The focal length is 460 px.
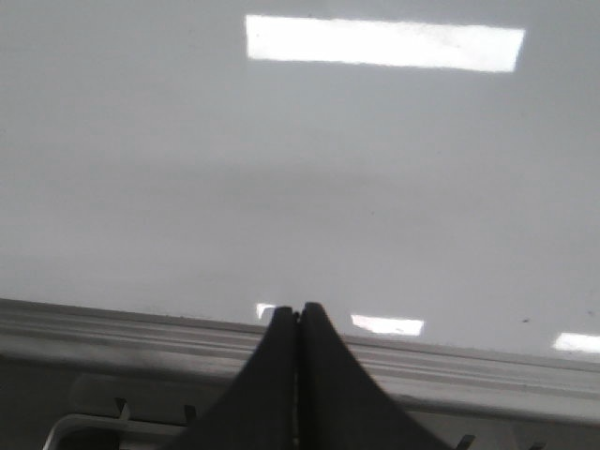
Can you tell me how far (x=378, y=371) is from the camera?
0.555ft

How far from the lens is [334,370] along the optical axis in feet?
0.271

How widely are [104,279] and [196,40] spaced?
10.2 centimetres

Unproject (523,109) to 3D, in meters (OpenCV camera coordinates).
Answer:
(0.086, -0.042, 0.181)

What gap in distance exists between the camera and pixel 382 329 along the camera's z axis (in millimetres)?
184

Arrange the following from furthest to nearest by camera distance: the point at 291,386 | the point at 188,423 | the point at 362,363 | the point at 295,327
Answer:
the point at 188,423 → the point at 362,363 → the point at 295,327 → the point at 291,386

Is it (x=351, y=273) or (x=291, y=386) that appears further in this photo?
(x=351, y=273)

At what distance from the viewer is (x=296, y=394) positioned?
91mm

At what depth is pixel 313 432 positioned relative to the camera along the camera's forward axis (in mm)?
72

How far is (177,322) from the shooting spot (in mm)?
177

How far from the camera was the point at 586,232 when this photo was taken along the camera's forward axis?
182 mm

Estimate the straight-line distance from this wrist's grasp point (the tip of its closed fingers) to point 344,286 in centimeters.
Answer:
6.7

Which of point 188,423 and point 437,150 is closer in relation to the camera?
point 437,150

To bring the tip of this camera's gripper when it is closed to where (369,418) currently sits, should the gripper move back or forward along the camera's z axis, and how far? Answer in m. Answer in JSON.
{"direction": "back", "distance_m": 0.049}

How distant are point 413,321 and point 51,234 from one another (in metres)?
0.148

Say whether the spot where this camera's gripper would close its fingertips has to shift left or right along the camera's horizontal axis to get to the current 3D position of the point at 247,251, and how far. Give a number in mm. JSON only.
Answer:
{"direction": "left", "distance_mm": 23}

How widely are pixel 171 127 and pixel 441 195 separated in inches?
4.39

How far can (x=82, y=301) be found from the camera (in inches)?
7.26

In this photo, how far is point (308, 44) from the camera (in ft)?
0.598

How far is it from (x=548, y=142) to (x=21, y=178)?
209 millimetres

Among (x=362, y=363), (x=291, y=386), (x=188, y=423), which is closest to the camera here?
(x=291, y=386)

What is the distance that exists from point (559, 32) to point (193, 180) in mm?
154

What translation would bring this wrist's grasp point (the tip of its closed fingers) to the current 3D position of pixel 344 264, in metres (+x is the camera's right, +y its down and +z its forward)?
(0.016, -0.012, 0.065)

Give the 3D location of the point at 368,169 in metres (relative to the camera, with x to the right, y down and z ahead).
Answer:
(0.026, -0.019, 0.185)

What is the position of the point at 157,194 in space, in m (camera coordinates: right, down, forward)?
(-0.059, -0.008, 0.185)

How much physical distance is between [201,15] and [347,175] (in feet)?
0.280
